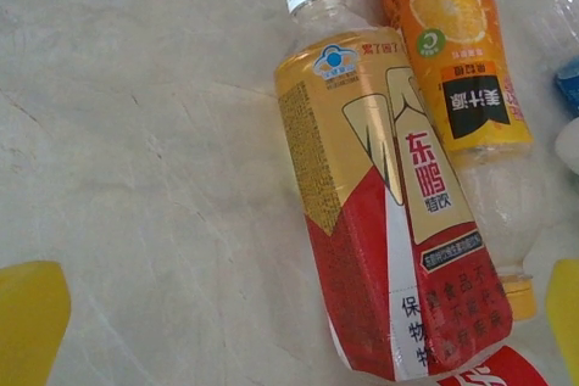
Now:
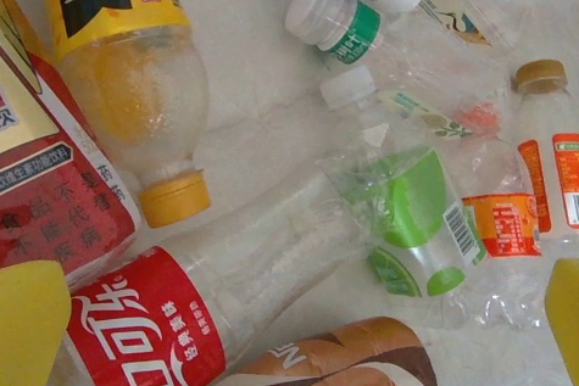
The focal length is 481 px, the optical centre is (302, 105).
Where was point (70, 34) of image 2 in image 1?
[456, 136]
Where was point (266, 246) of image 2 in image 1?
out of view
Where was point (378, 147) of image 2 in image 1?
out of view
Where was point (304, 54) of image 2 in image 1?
[558, 179]
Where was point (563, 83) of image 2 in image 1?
out of view
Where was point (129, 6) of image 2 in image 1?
[508, 122]
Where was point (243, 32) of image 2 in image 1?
hidden
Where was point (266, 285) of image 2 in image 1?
out of view
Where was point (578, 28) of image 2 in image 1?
out of view
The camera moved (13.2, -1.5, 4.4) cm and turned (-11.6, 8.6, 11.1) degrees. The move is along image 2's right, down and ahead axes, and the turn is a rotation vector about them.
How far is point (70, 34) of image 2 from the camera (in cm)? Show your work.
Match in image 1: (456, 136)
Lens distortion: small
Corrected for the turn = (456, 136) rotated by (11.6, -8.6, -11.1) degrees = (375, 16)
Disparity in x = 375 - 70 = 305 px
Pixels from centre = 375 - 302 = 73 px
Depth = (focal length * move right - pixels from centre * move ahead) / disparity = (481 * 13.2 - 73 * 4.4) / 305 = (6349.2 - 321.2) / 305 = 6028 / 305 = 19.8 cm
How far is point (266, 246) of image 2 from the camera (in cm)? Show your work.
Match in image 1: out of view, so can't triangulate
Depth: about 22.5 cm
